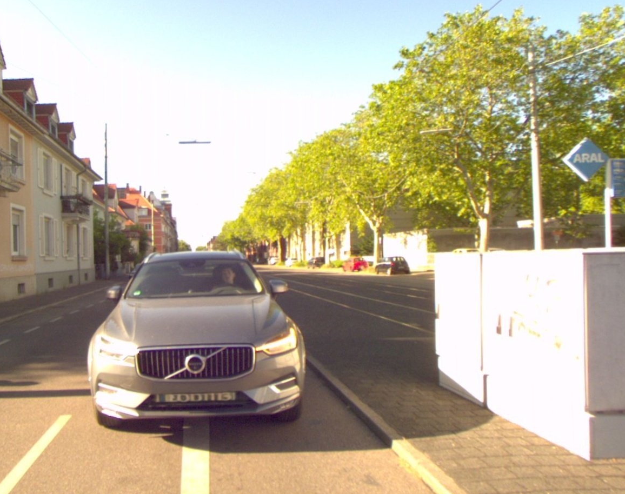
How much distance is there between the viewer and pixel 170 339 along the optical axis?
3962mm

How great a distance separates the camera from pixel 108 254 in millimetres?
35947

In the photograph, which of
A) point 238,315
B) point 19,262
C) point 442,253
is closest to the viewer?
point 238,315

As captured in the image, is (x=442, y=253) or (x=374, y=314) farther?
(x=442, y=253)

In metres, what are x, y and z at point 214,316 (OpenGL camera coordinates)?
(-1.02, -0.70, -4.80)

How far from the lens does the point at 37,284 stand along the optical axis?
19702 mm

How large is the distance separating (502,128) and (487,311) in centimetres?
3454

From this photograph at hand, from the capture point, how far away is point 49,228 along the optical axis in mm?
22374

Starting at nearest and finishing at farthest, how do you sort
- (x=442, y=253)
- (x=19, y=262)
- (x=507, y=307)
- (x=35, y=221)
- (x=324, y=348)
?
(x=507, y=307) → (x=324, y=348) → (x=19, y=262) → (x=35, y=221) → (x=442, y=253)

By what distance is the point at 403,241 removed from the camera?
174ft

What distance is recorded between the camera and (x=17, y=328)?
36.9 feet

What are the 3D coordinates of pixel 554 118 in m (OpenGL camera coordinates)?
(12.29, 6.89, -30.97)

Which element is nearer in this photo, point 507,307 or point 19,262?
point 507,307

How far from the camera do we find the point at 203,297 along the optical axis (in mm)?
7119

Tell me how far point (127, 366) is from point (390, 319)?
369 inches

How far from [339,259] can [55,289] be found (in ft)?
171

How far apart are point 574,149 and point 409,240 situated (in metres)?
21.5

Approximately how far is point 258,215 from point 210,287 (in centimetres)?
6871

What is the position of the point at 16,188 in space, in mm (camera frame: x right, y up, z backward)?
(-10184, 2060, -15075)

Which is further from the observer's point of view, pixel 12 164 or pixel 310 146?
pixel 310 146

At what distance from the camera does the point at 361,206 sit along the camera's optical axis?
1964 inches

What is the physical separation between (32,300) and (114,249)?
1881cm

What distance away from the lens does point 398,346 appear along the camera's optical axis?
8.70 meters
